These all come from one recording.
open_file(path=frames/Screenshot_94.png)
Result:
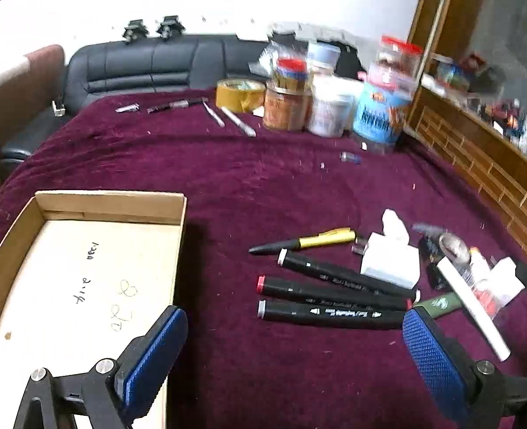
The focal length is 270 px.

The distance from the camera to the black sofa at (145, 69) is 1168 mm.
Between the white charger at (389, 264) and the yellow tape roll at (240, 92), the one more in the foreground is the white charger.
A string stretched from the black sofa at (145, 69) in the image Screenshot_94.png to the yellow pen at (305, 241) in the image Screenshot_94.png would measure 1373 mm.
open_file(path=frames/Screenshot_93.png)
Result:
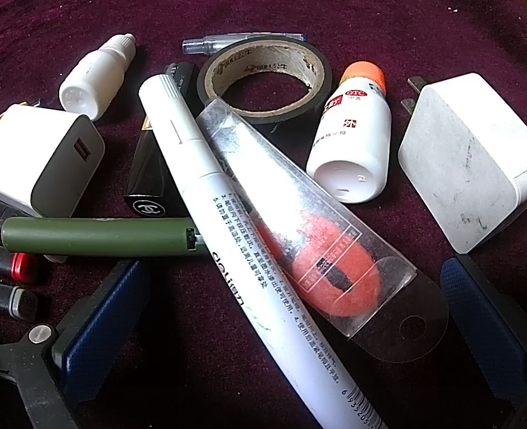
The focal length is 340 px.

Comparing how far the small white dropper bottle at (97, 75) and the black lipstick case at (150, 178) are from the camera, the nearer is the black lipstick case.
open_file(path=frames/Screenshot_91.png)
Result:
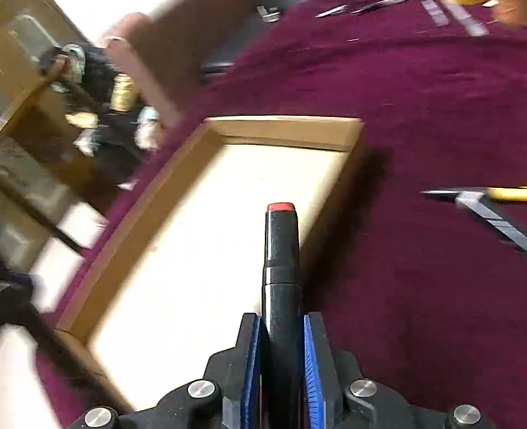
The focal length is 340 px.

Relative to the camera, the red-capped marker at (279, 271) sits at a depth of 120 mm.
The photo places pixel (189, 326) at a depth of 259 mm.
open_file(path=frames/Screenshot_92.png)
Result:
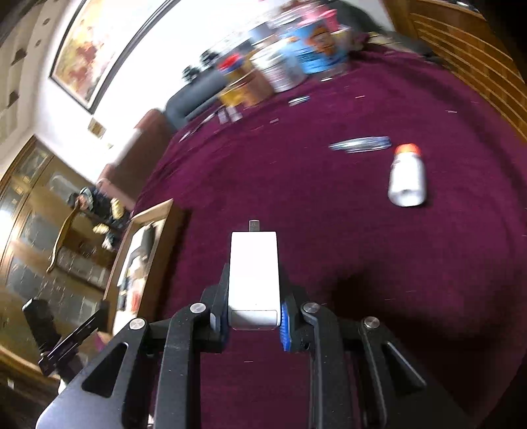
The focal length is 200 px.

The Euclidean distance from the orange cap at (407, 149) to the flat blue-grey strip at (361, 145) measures 60 mm.
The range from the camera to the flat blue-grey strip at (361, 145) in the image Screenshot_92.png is 194 mm.
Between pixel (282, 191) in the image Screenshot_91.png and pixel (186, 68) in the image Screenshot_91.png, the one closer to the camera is pixel (282, 191) in the image Screenshot_91.png.
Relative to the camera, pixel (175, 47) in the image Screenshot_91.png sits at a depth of 1285 mm.
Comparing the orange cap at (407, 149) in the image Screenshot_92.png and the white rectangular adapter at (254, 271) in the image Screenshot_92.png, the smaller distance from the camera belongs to the white rectangular adapter.
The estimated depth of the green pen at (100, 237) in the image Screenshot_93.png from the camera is 101 mm.
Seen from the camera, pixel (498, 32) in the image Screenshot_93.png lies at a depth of 154 mm.
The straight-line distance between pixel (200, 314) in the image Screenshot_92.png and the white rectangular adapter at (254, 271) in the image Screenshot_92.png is 32 mm.
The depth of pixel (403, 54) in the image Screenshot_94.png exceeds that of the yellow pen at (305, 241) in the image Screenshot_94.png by 96 mm.
